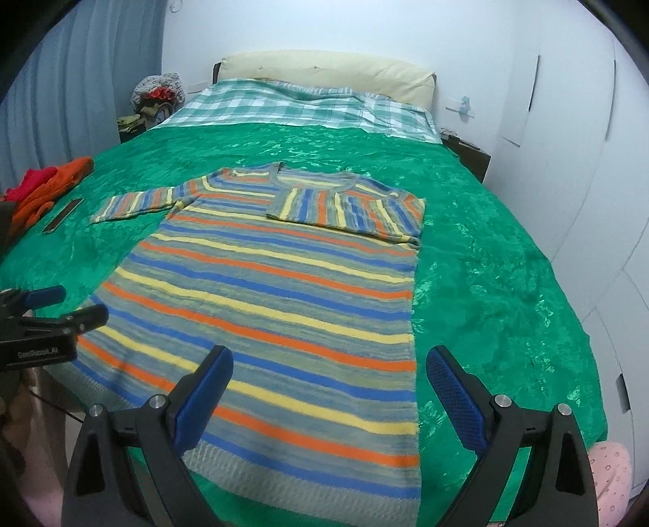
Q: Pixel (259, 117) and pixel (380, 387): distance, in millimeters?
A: 1443
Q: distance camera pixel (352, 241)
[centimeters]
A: 33.4
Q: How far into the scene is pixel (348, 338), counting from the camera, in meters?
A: 0.222
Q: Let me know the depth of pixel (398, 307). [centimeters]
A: 25.3
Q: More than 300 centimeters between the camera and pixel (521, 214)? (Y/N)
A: N.
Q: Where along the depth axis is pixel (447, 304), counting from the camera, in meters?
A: 0.263
